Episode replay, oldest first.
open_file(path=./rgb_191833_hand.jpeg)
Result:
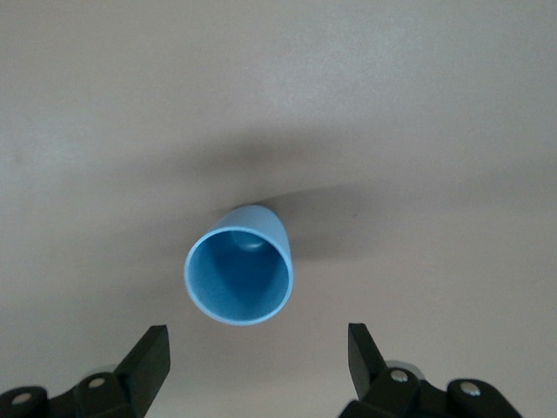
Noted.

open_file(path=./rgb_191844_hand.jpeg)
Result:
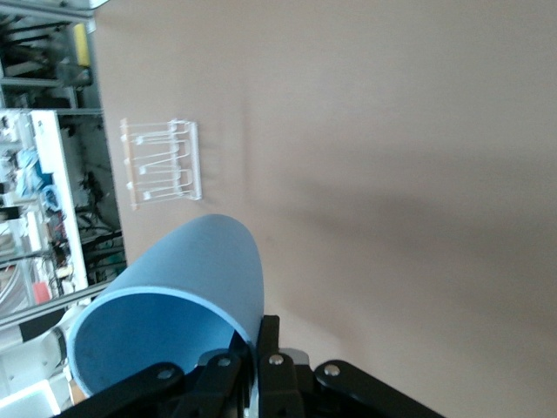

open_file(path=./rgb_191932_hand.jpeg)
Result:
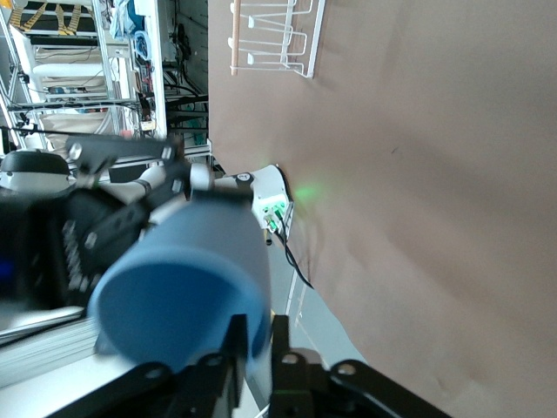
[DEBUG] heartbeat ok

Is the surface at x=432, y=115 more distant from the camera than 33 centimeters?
Yes.
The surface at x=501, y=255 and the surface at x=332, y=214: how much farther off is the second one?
36.1 centimeters.
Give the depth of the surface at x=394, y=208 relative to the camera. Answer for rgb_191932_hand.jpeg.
66.8 centimeters.
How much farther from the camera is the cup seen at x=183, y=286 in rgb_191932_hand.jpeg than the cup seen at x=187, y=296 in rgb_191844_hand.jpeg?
7.4 centimeters.
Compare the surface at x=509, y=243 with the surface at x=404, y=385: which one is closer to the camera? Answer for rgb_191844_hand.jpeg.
The surface at x=509, y=243.
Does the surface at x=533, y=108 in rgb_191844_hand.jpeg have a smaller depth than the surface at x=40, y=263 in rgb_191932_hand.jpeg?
No.
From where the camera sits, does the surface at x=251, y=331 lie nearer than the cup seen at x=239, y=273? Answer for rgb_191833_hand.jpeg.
No.
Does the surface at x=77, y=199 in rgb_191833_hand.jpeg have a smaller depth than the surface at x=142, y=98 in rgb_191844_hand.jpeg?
Yes.
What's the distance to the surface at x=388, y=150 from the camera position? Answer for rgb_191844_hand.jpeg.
56.9 centimeters.
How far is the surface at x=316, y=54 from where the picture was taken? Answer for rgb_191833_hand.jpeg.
29.7 centimeters.
